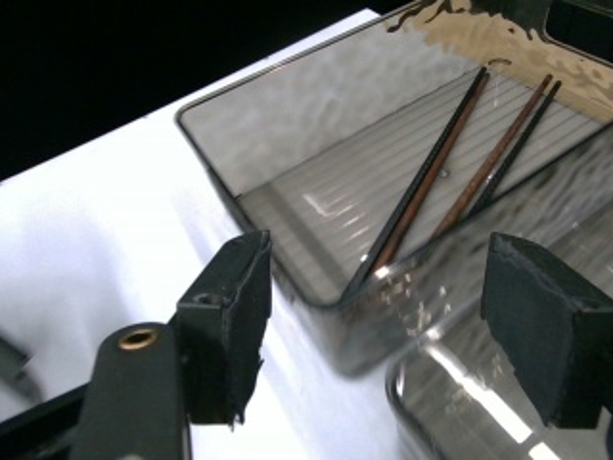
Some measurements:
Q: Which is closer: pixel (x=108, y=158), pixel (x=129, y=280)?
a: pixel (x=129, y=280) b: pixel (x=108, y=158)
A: a
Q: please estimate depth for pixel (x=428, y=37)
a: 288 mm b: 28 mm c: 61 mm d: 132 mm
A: a
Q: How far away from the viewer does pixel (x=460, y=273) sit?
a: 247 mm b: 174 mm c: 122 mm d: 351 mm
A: b
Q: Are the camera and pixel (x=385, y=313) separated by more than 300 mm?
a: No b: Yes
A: a
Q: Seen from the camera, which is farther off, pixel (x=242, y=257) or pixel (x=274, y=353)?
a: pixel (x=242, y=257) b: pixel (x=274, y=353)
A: b
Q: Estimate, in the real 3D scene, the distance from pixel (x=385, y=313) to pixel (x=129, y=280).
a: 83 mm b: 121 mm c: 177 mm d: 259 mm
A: c
